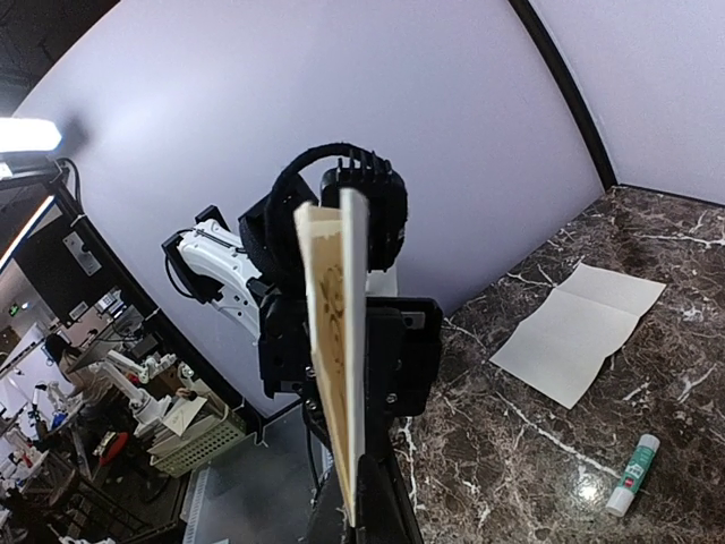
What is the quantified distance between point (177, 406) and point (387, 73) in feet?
3.060

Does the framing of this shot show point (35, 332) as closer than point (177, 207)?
No

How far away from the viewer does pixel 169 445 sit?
2.621 ft

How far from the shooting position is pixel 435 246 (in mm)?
778

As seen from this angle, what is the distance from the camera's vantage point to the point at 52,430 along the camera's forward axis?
93.90 inches

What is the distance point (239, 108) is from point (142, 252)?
1.121 ft

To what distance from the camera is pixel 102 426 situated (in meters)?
2.649

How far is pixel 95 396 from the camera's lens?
2706 mm

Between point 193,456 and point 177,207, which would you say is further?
point 193,456

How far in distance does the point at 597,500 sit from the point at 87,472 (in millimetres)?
3538

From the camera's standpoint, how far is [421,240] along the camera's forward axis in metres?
0.771

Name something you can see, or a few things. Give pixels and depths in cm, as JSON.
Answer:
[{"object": "letter", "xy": [578, 332], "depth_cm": 51.0}, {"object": "glue stick", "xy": [632, 474], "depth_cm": 28.1}]

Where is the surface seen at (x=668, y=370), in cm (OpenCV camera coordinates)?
(38.7, 11.9, 35.5)

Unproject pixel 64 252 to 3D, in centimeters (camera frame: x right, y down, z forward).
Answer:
(-67.3, -4.8, 73.6)

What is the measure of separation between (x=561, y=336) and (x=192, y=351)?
702 mm

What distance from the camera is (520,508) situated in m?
0.356

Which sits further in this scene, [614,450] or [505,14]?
[505,14]

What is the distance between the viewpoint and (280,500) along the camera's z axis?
0.594 metres
